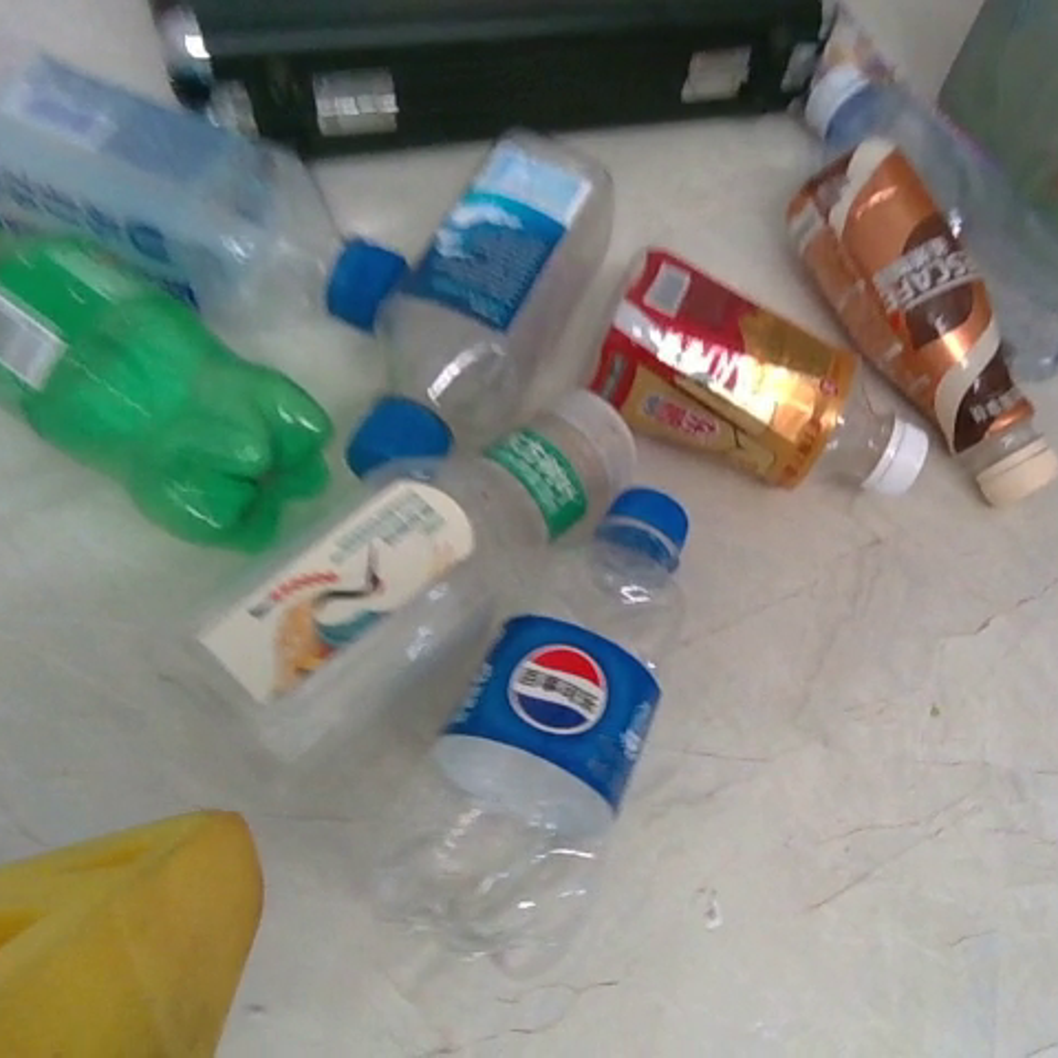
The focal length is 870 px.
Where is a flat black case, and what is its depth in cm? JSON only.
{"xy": [492, 56], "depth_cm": 35.7}
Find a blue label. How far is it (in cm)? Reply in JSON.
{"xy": [547, 728], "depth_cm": 23.3}
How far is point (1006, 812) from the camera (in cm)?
31.5
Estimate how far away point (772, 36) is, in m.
0.404
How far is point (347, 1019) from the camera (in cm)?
24.3
